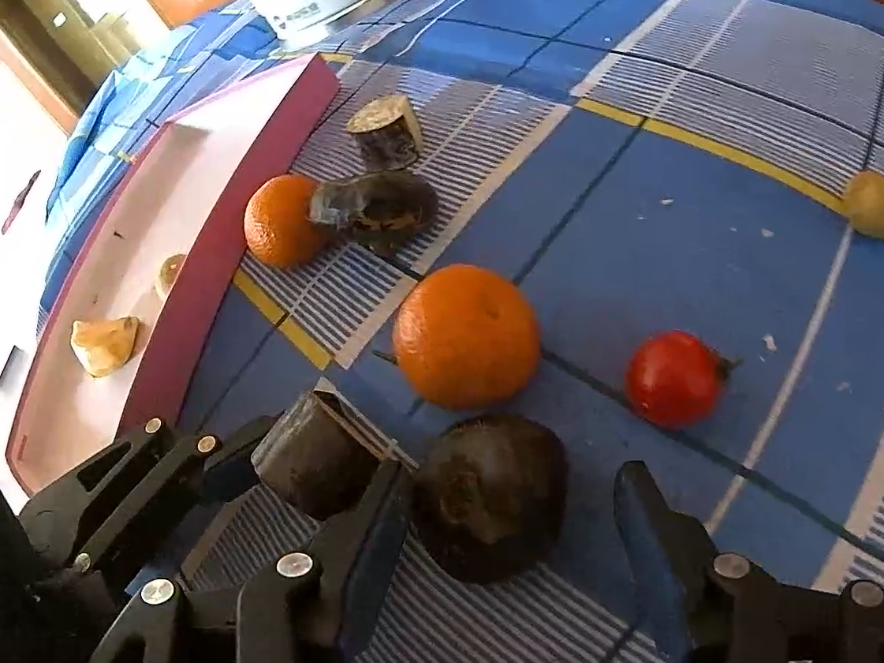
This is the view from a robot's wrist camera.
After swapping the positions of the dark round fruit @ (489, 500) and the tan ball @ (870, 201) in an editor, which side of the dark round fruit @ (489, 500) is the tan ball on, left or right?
left

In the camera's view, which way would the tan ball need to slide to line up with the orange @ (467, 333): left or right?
left

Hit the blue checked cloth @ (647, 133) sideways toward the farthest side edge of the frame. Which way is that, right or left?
left

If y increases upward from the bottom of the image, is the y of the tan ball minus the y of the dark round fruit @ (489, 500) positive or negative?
positive

